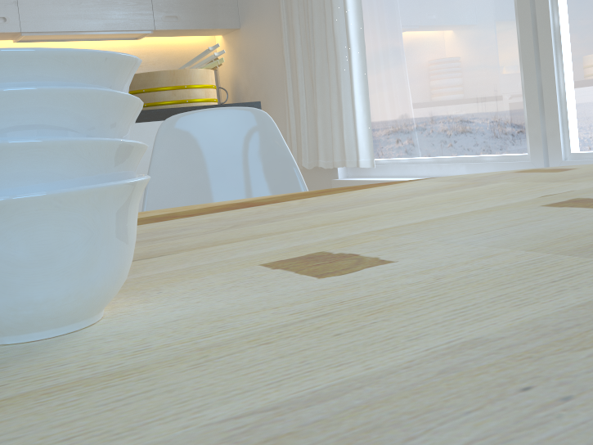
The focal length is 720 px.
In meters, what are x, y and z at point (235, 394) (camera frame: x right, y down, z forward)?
(-0.02, 0.07, 0.29)

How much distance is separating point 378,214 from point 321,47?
3.13m

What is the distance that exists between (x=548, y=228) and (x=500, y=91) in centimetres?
262

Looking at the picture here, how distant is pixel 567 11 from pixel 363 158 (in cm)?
125

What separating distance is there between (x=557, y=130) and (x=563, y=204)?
225 cm

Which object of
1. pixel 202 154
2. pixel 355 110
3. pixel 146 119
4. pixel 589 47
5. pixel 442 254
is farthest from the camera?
pixel 355 110

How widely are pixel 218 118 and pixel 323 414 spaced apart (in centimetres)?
142

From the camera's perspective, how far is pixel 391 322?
367 mm

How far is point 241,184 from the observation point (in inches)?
64.2

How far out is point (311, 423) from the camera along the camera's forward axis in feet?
0.83

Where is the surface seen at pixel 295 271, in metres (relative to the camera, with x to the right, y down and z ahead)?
(0.00, 0.04, 0.52)

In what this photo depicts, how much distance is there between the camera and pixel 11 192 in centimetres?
37

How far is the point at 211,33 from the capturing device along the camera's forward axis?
4.78 metres

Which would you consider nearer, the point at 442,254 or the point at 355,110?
the point at 442,254

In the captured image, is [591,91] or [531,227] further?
[591,91]

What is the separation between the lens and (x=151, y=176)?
157 cm

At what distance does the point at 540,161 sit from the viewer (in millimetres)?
2912

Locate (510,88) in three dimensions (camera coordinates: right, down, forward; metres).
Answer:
(0.90, -0.56, 3.02)

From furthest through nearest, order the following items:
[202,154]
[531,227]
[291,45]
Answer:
[291,45]
[202,154]
[531,227]

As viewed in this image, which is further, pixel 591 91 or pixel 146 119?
pixel 591 91

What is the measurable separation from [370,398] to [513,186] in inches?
29.0

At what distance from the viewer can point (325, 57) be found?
3.78 metres

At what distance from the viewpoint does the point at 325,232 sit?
0.70 metres
